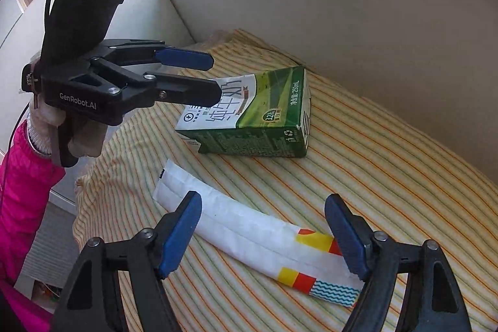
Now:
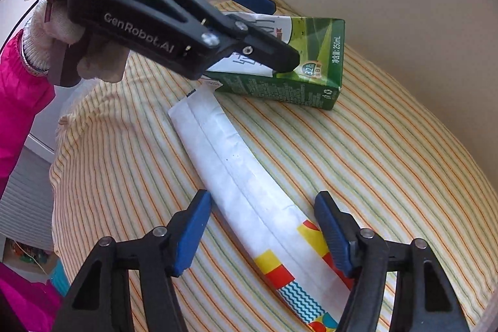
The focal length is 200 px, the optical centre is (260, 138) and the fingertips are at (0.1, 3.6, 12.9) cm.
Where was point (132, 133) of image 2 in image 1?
[137, 197]
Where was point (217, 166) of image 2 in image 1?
[204, 219]
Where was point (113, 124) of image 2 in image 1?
[121, 187]
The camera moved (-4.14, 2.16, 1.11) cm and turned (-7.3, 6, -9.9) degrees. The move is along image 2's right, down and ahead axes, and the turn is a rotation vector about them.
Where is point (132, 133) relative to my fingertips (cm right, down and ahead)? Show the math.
Same point in image 1: (137, 197)
Lens distortion: too large to triangulate
Depth ≈ 16.5 cm
Right of the camera ≈ -12.4 cm
Down from the camera ≈ -0.5 cm
Offset = (right, down, depth) - fingertips = (-12.4, -0.5, 16.5) - (0.1, 3.6, 12.9) = (-12.5, -4.1, 3.6) cm
Between the fingers? no
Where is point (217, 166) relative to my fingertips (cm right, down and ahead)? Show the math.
Same point in image 1: (204, 219)
Lens distortion: too large to triangulate
Depth ≈ 13.0 cm
Right of the camera = (x - centre x) × depth / focal length = (217 - 260) × 13.0 / 200 = -2.8 cm
Down from the camera = (y - centre y) × depth / focal length = (166 - 138) × 13.0 / 200 = 1.8 cm
Offset = (right, down, depth) - fingertips = (-2.8, 1.8, 13.0) - (0.1, 3.6, 12.9) = (-2.9, -1.8, 0.1) cm
Between the fingers? maybe
